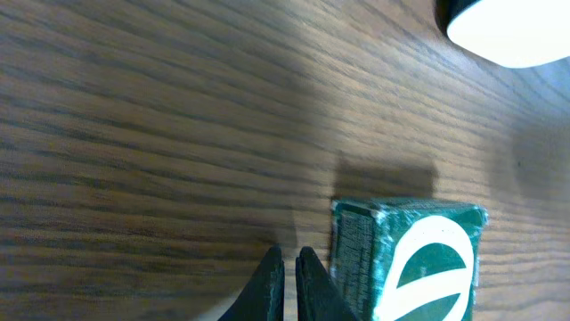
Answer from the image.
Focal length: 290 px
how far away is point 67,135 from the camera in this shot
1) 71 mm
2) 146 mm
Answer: 1)
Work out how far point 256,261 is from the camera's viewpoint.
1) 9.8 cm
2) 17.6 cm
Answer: 1)
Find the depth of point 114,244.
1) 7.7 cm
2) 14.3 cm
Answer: 1)
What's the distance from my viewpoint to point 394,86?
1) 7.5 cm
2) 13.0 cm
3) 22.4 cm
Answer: 2)
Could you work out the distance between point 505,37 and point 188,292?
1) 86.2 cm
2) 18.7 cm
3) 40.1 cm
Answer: 2)
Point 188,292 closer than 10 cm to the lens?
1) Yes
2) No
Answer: 1)
